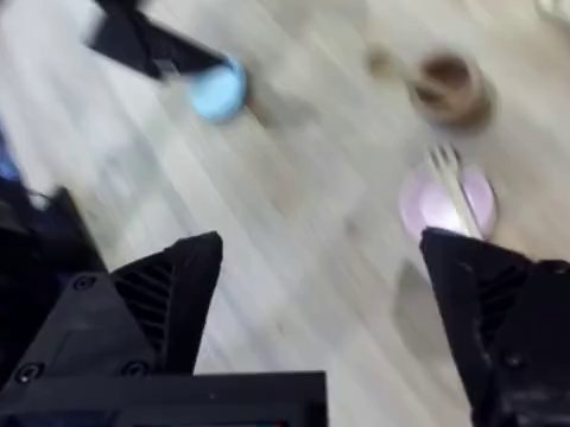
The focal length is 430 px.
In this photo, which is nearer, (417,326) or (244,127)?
(417,326)

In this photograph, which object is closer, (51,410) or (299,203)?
(51,410)

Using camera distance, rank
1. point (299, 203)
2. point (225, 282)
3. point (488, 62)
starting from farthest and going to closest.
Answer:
point (225, 282) → point (299, 203) → point (488, 62)

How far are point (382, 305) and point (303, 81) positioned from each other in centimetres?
25.4

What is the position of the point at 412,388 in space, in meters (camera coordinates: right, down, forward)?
(0.113, 0.155, 0.379)

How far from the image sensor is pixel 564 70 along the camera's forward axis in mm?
344

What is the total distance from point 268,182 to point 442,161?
18.9cm

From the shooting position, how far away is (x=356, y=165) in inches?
16.93

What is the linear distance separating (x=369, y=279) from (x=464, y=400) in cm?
12.9

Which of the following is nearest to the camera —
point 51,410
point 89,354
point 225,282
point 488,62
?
point 51,410

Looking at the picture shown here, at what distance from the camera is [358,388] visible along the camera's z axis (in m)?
0.404

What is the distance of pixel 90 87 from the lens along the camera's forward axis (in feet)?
2.191

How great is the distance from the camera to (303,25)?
48.7 cm

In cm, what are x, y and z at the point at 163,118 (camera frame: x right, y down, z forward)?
(-15.8, -12.5, 58.0)

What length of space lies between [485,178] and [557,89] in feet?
0.311

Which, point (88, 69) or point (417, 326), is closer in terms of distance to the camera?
point (417, 326)

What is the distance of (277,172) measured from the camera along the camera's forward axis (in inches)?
18.81

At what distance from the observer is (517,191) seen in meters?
0.351

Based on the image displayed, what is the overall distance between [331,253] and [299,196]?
0.071 m

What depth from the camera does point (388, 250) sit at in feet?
1.321

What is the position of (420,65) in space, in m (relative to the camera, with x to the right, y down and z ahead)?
(0.113, -0.123, 0.351)

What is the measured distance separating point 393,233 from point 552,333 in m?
0.291

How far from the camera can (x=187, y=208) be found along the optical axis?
0.538 m
